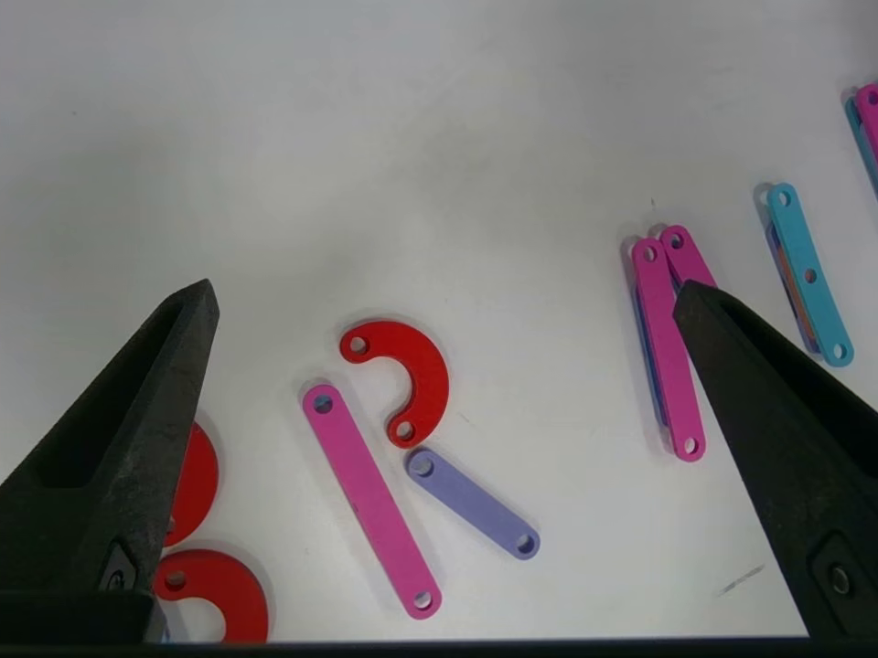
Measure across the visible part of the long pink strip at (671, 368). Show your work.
True size ~ 13.0 cm
Edge pixels: (644, 238), (690, 460)
Size in pixels = sqrt((690 - 644)**2 + (460 - 238)**2) = 227 px
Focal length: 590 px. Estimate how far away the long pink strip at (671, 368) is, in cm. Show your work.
Depth = focal length * true size / size in pixels = 590 * 13.0 / 227 = 33.8 cm
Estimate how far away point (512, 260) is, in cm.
32.9
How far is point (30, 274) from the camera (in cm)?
27.8
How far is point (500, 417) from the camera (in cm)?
32.3
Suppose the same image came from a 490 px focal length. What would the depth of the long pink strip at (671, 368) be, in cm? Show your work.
Depth = focal length * true size / size in pixels = 490 * 13.0 / 227 = 28.1 cm
